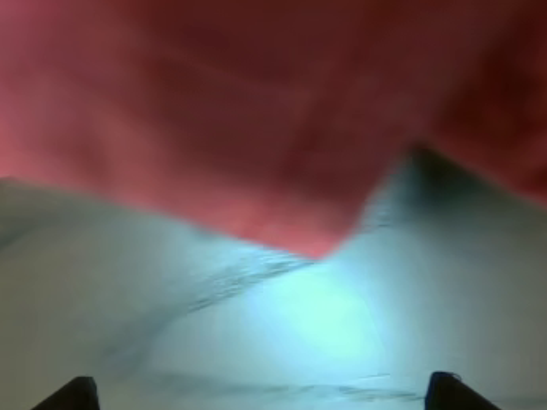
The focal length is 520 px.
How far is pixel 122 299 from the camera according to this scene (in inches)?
5.41

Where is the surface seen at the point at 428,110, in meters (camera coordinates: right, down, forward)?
(0.032, -0.020, 0.109)

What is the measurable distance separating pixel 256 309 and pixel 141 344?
0.116 ft

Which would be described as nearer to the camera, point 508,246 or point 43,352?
point 508,246

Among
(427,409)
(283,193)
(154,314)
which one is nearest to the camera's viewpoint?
(427,409)

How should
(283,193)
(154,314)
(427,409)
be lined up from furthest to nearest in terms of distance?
1. (154,314)
2. (283,193)
3. (427,409)

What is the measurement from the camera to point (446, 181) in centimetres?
11.6

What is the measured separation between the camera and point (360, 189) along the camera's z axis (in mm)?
117

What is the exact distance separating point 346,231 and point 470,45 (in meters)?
0.047

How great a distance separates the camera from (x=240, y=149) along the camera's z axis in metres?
0.114

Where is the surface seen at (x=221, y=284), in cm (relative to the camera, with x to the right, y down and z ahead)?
(-1.4, 2.1, 13.2)

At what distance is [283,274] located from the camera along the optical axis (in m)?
0.129

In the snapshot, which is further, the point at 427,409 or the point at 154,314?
the point at 154,314

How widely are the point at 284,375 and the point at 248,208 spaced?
0.171ft

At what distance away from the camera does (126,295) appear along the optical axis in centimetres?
13.7

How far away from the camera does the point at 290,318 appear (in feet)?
0.439

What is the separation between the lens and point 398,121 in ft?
0.362

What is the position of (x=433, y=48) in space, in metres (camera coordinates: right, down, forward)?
(0.032, -0.031, 0.105)

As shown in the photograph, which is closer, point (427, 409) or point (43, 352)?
point (427, 409)

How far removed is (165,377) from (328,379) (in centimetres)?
4.7

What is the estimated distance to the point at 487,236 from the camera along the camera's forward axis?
0.120 meters

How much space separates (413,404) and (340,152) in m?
0.074

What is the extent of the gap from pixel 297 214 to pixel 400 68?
1.51 inches
